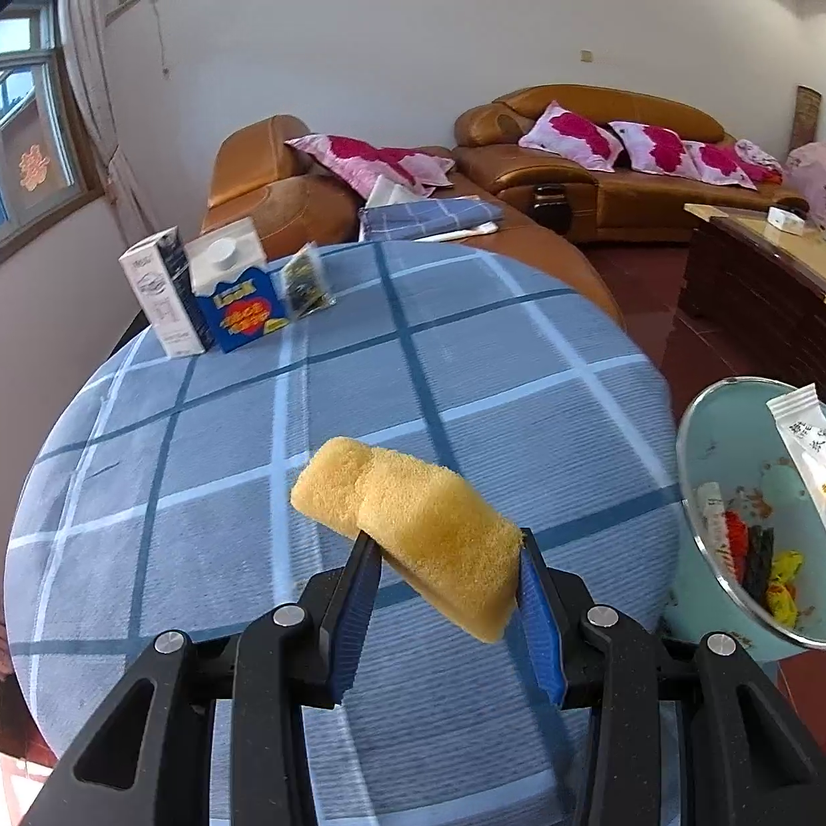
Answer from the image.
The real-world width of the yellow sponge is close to 0.031 meters.
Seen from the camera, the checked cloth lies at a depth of 0.279 meters.
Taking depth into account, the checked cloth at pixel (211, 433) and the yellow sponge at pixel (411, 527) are 0.244 meters apart.
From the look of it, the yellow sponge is 0.104 meters from the camera.
